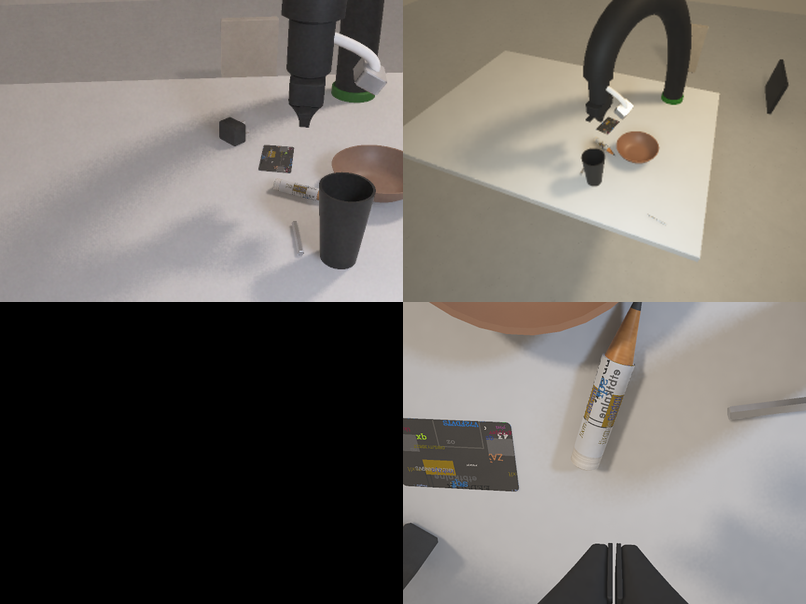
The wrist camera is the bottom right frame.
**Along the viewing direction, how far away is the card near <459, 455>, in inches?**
8.9 in

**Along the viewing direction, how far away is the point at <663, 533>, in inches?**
9.9 in

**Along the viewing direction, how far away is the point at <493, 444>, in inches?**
8.7 in

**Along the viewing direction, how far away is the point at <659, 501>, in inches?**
9.3 in

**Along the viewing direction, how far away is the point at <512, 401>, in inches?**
8.1 in

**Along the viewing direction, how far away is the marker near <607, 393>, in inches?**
7.1 in

